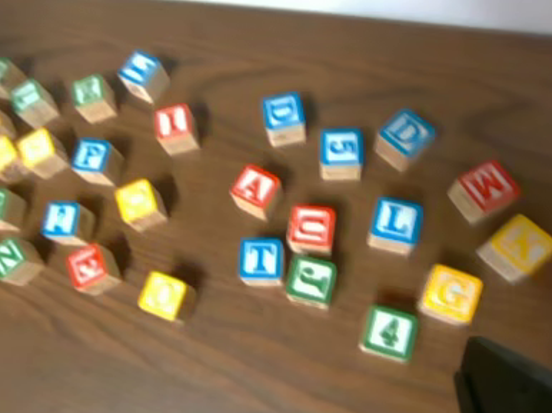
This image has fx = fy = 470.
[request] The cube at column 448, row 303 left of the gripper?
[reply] No
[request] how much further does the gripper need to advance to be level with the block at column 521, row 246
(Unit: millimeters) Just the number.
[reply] 201
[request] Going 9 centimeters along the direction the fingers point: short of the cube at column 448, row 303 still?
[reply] Yes
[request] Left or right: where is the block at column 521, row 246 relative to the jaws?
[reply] right
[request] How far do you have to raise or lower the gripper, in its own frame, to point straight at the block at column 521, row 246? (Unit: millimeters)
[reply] down 71
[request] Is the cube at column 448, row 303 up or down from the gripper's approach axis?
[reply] down
